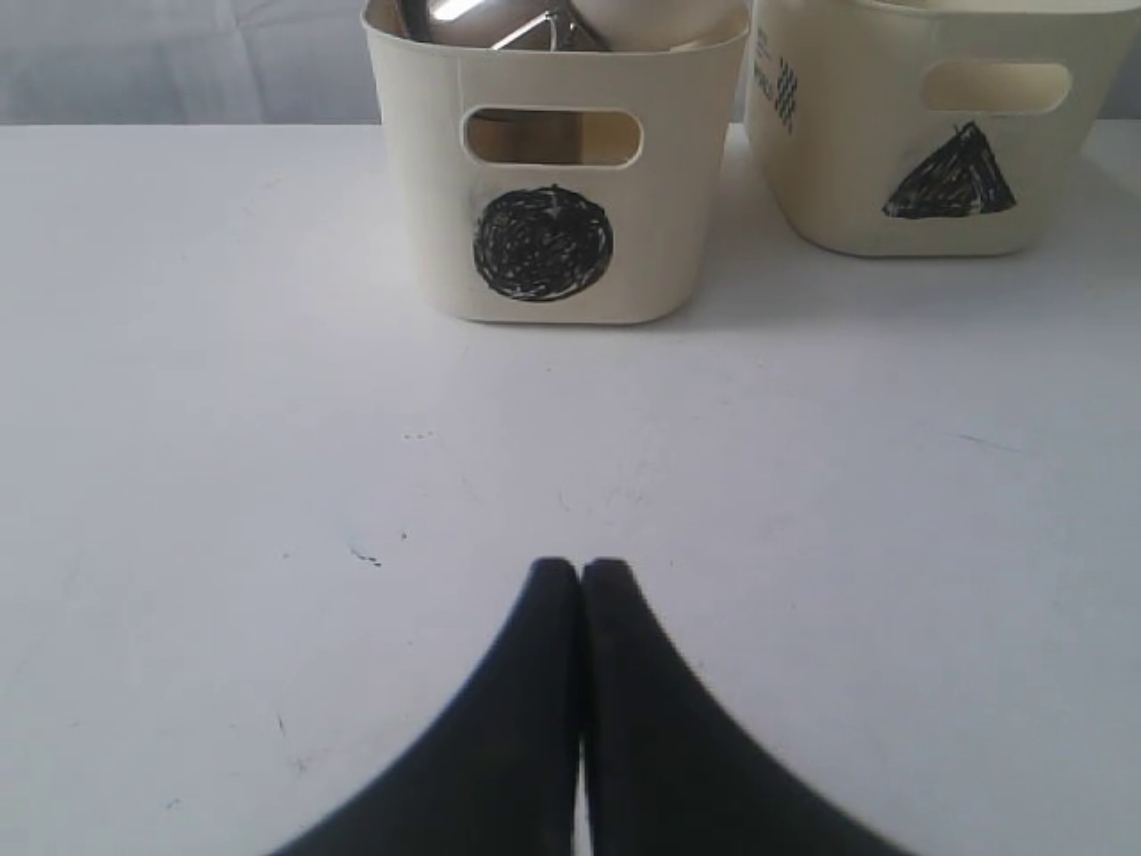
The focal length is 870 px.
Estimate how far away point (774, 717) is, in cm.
27.7
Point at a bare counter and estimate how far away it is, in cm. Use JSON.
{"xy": [214, 448], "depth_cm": 37.6}
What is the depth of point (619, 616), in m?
0.098
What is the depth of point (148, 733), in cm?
26.7
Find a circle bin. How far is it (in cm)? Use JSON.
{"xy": [678, 268], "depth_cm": 44.3}
